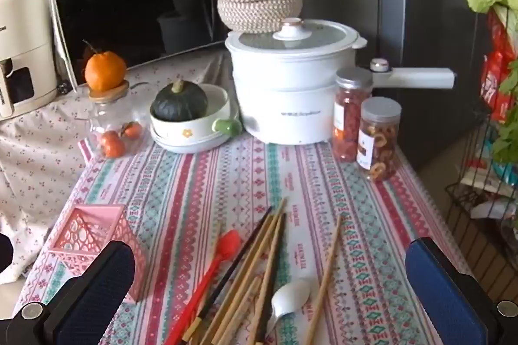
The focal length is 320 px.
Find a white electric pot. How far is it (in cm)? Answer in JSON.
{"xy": [284, 72], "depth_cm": 48.8}
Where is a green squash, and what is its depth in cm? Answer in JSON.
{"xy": [180, 101], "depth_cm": 55.2}
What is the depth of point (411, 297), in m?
0.31
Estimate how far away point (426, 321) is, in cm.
27.9
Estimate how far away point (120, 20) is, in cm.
60.2
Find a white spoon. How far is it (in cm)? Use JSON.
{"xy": [291, 297], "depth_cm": 32.5}
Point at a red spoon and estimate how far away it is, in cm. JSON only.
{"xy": [228, 244], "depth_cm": 40.2}
